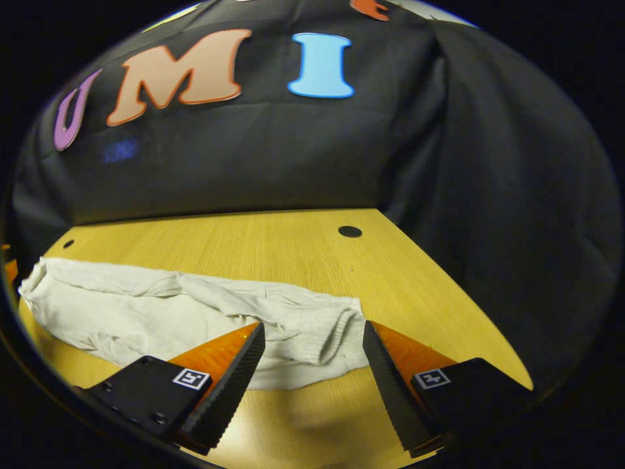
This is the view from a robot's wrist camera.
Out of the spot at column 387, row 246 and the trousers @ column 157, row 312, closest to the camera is the trousers @ column 157, row 312.
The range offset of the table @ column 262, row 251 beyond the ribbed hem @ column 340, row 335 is 186 millimeters.
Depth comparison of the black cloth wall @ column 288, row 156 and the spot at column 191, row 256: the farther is the black cloth wall @ column 288, row 156.
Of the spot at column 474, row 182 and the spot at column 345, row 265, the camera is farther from the spot at column 474, row 182.
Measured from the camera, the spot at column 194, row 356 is 81 millimeters away.
